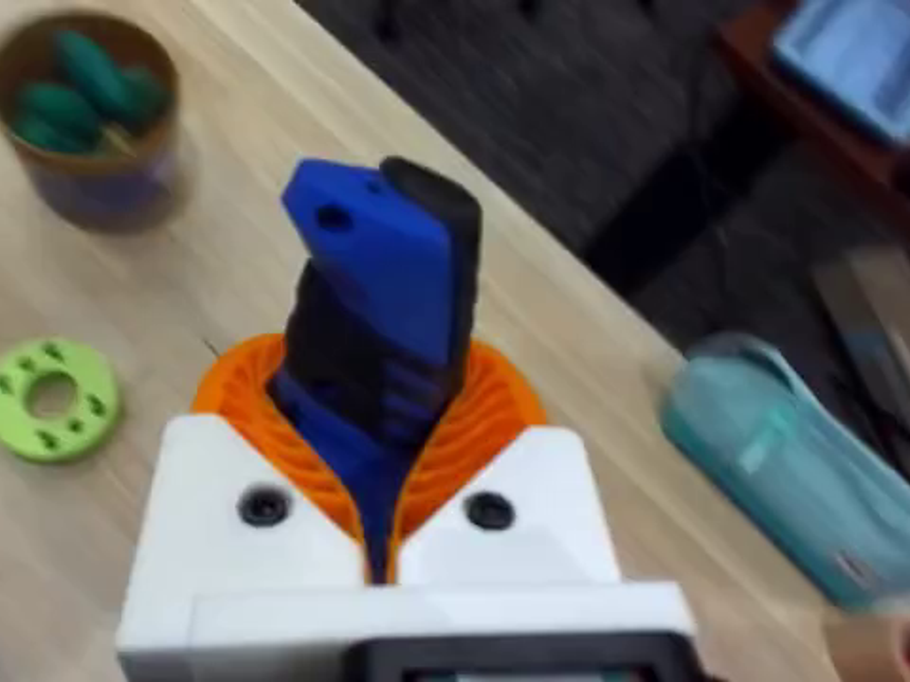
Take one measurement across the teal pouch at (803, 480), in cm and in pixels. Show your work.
True size ≈ 10.8 cm
Opposite edges: (759, 525), (850, 434)
Size in pixels = √((850 - 759)² + (525 - 434)²) = 129 px
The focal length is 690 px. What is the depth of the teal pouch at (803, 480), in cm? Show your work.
Distance from the camera = focal length · true size / size in pixels = 690 · 10.8 / 129 = 57.8 cm
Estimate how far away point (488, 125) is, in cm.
206.4
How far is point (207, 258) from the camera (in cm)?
58.7
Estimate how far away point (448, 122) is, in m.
2.037
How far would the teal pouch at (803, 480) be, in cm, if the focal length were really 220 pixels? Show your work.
Distance from the camera = focal length · true size / size in pixels = 220 · 10.8 / 129 = 18.4 cm
